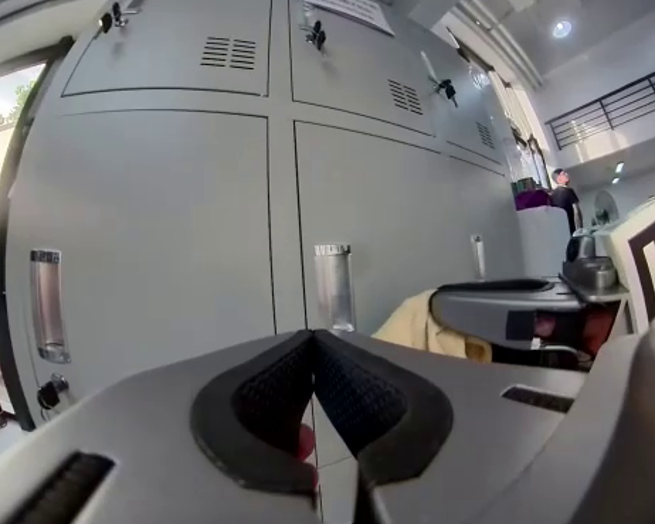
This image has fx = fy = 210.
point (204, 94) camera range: 0.164 metres.
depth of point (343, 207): 0.233 metres.
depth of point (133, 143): 0.137 metres.
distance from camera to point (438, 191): 0.307 metres.
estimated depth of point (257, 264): 0.192 metres.
